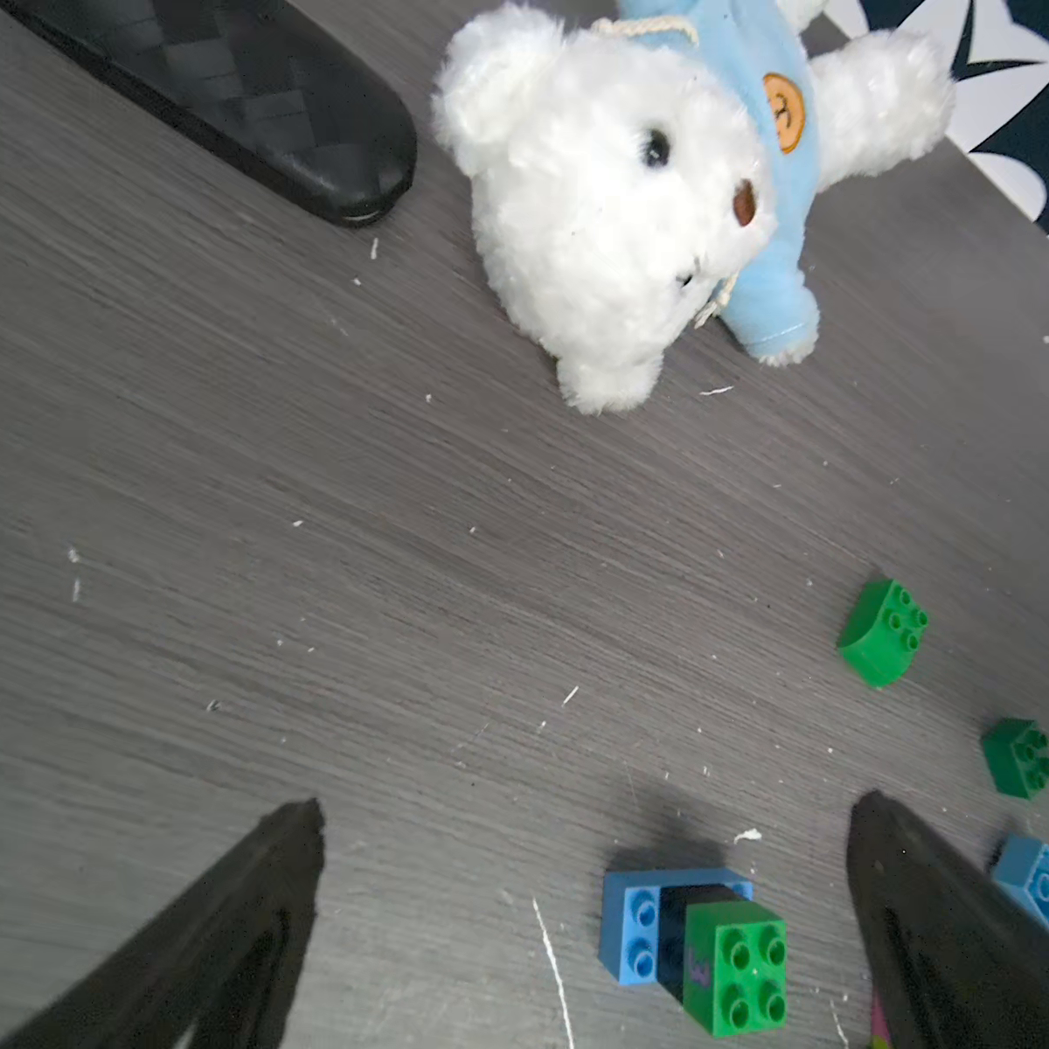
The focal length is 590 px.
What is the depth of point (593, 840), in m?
0.25
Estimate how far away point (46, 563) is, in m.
0.19
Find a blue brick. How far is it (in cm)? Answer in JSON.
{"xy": [1027, 871], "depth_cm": 32.6}
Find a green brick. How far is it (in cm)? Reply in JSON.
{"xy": [735, 934], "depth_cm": 20.6}
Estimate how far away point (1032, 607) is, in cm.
40.9
